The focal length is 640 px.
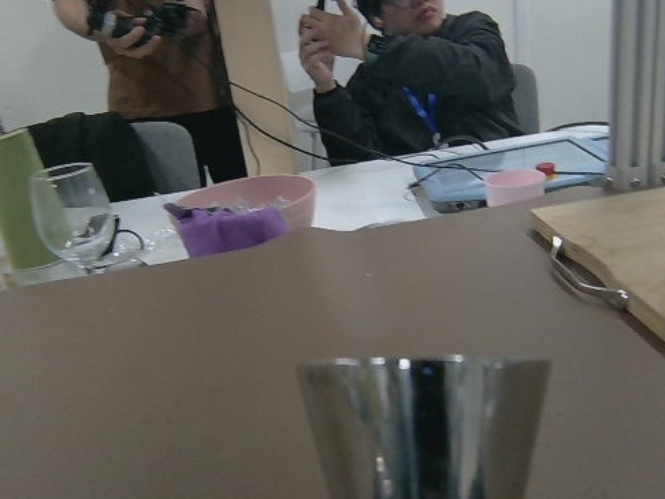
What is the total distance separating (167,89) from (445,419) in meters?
1.51

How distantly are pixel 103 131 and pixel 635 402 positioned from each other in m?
1.25

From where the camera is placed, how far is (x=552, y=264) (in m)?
0.49

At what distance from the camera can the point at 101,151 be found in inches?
53.18

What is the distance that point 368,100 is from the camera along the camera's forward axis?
157.6cm

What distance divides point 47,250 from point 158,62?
872mm

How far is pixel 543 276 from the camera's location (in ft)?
1.59

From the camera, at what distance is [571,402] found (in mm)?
341

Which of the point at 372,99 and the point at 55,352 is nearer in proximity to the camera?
the point at 55,352

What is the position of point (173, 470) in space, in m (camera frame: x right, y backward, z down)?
(-0.085, -0.348, 0.119)

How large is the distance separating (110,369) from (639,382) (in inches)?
13.67

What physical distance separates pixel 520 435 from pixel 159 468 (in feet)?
0.91

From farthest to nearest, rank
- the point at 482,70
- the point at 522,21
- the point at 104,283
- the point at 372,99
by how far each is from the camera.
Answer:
1. the point at 522,21
2. the point at 372,99
3. the point at 482,70
4. the point at 104,283

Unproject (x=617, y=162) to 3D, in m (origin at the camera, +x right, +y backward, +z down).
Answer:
(0.281, -0.612, -0.086)

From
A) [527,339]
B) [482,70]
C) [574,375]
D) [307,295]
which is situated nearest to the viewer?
[574,375]

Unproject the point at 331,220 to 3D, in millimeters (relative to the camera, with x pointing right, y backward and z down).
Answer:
(-1, -1005, -45)

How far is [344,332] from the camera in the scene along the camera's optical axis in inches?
17.89

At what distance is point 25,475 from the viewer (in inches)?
14.42

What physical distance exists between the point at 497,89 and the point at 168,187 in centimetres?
78.6

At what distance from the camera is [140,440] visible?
37.8 cm

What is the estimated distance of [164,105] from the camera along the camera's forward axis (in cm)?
152.9

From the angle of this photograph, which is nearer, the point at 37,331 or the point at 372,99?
the point at 37,331

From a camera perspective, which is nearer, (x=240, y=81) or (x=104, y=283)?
(x=104, y=283)
